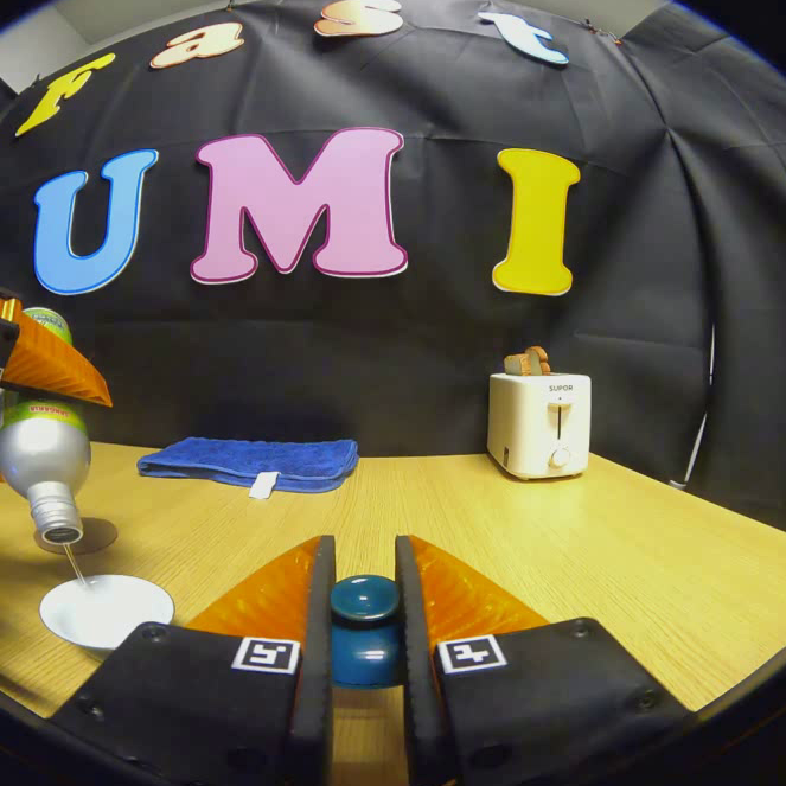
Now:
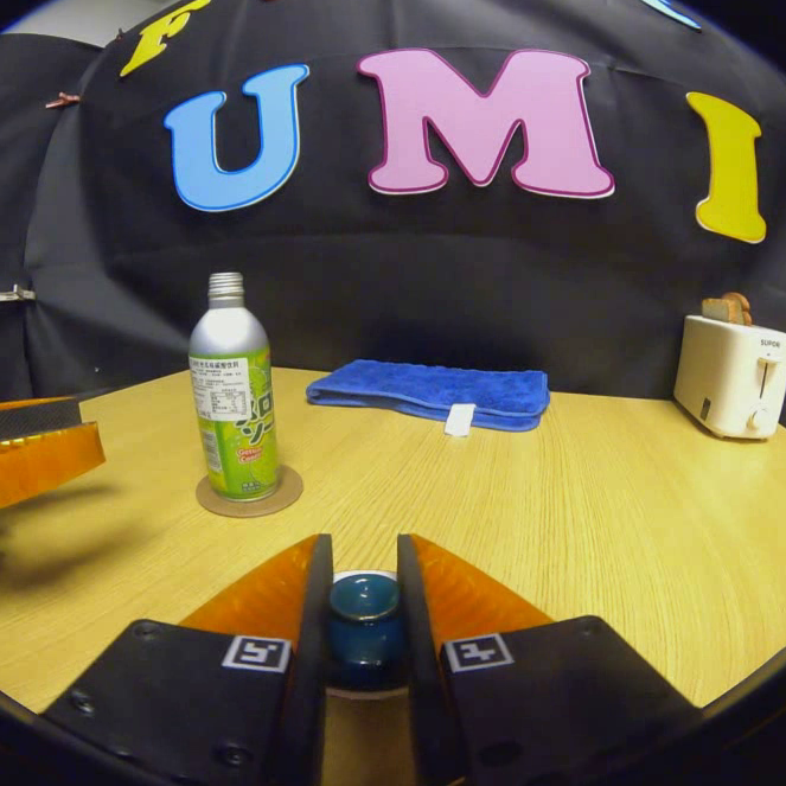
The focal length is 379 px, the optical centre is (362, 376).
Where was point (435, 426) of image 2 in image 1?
[242, 491]
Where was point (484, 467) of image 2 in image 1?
[275, 525]
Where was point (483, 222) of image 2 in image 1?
[287, 306]
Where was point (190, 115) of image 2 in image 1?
[55, 194]
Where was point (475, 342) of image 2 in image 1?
[287, 415]
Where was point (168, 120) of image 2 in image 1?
[38, 196]
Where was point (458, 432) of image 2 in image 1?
[260, 495]
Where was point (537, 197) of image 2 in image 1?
[335, 279]
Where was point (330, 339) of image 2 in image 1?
[164, 419]
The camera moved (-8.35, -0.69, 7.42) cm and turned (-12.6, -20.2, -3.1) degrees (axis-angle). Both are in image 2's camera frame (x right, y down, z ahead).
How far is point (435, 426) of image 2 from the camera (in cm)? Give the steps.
In image 1: (242, 491)
Lens distortion: too large to triangulate
Depth by eye ~ 49.5 cm
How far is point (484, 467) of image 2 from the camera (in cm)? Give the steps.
In image 1: (275, 525)
Lens distortion: too large to triangulate
Depth by eye ~ 36.4 cm
